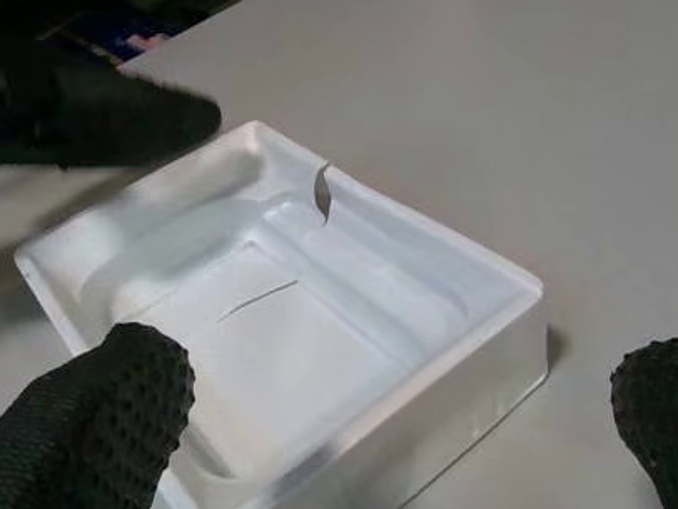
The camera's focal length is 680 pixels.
Input: Estimate the distance between the camera and the tray at pixel (308,349).
Output: Around 8.2 inches.
Input: Is point (219,254) farther from the camera than point (348,371)?
Output: Yes.
Input: Can you tell me whether point (283,279) or point (331,398) is closer to the camera?
Output: Point (331,398), it seems.
Input: How far into the scene is point (281,177), counting from the camera?
Output: I'd estimate 10.0 inches.
Input: Checking: how far is point (67,429) from my camera right now?
Output: Roughly 2.8 inches from the viewpoint.
